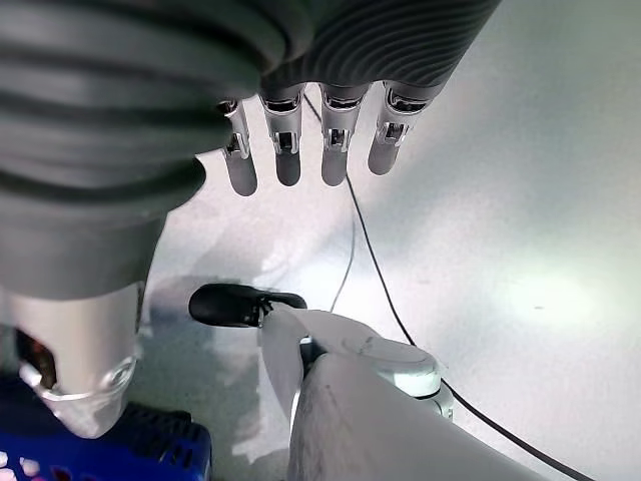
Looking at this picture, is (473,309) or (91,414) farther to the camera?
(473,309)

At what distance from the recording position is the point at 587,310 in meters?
0.623

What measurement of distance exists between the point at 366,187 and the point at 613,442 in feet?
2.306

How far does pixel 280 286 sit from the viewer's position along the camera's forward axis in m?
0.566

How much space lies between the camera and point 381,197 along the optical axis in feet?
1.927

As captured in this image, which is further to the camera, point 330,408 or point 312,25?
point 330,408

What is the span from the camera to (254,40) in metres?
0.048

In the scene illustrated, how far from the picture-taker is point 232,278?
0.553 meters

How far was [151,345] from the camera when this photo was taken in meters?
0.522

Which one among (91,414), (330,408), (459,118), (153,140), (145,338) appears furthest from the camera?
(459,118)

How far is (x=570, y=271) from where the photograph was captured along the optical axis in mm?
623

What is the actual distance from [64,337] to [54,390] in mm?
16

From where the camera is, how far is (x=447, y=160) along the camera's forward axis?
0.603m

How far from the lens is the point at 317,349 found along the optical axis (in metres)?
0.235

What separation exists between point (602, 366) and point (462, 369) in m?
0.296

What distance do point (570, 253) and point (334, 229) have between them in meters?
0.471

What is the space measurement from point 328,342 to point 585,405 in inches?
27.19

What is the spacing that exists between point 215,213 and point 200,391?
0.988 ft

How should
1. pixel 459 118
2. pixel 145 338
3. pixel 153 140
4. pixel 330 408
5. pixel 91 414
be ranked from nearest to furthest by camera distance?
pixel 153 140
pixel 91 414
pixel 330 408
pixel 145 338
pixel 459 118

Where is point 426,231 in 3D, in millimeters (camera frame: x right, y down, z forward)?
(226, -45, 592)

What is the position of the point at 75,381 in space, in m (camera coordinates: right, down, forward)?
(-0.044, 0.024, 0.061)

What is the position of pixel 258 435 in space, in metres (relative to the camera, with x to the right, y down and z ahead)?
(-0.079, 0.308, 0.548)

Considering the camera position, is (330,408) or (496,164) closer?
(330,408)
